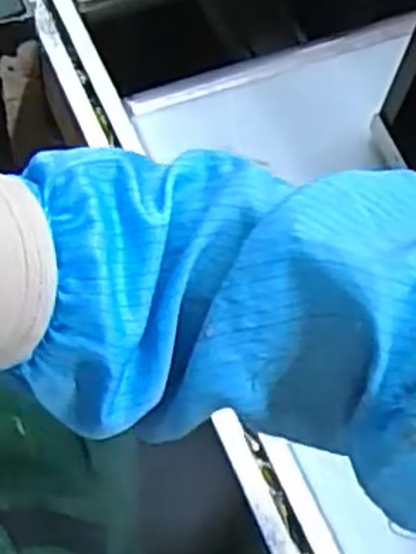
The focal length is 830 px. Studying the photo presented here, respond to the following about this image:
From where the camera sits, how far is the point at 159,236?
0.989 ft

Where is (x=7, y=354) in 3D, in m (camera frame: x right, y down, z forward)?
(-0.071, 0.027, 0.292)

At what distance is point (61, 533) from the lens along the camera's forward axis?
611 mm

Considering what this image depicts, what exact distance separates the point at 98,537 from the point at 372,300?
0.44 m

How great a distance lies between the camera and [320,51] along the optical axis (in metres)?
0.71

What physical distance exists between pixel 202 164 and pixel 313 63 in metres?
0.41

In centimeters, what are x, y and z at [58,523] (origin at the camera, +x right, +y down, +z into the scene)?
(-10.8, 17.7, 61.0)

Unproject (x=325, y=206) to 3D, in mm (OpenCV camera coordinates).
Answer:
(42, -25, 297)

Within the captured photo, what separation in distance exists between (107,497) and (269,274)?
1.337ft

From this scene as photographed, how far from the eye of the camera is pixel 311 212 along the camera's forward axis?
0.962ft

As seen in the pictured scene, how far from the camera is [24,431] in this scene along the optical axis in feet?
1.90

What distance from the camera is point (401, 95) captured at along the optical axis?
2.039 feet

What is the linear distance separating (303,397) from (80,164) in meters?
0.12

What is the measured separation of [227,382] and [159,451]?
14.72 inches

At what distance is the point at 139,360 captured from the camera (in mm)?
311

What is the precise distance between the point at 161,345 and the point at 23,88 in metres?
0.46

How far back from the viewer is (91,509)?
24.87 inches

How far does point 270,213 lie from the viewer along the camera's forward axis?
11.66 inches
